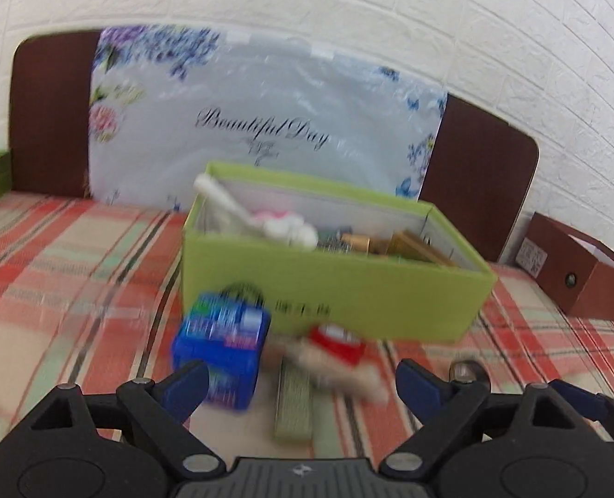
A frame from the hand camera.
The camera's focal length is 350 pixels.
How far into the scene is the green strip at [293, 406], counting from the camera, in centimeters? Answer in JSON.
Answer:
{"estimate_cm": 19.9}
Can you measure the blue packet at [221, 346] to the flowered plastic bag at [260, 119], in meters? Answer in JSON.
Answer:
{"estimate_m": 0.315}
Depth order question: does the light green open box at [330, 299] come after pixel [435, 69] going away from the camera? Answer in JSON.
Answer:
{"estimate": false}
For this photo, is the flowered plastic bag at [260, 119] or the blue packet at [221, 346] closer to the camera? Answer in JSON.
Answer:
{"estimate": "blue packet"}
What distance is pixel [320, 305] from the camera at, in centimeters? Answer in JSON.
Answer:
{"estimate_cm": 27.1}
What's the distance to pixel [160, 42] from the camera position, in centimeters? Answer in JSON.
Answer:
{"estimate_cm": 34.8}
